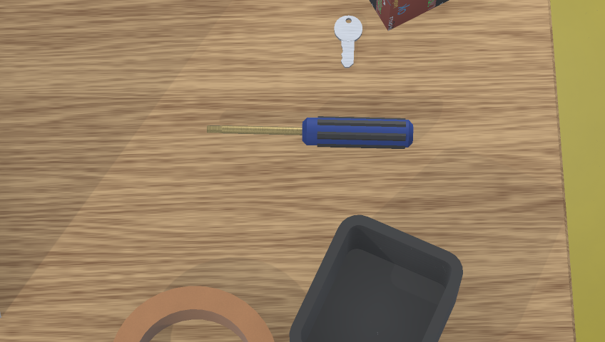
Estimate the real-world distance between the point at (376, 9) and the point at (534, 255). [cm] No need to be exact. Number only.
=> 20
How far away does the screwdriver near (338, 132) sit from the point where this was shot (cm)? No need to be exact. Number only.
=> 122
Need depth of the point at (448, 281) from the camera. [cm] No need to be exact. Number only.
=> 118
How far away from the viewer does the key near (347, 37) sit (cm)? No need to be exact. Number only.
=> 126
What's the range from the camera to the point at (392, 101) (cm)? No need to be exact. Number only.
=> 125
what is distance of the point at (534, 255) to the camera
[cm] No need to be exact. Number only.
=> 121
